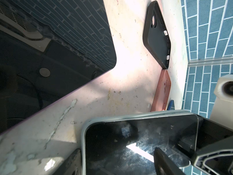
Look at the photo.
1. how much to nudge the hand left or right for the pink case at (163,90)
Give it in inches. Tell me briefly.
Best guess: 5.7 inches to the right.
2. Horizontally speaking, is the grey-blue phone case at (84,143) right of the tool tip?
no
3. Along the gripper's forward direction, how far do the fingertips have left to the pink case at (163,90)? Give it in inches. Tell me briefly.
8.1 inches.
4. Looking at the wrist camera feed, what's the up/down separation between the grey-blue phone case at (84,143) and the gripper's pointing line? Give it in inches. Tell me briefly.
Around 0.5 inches up, I think.
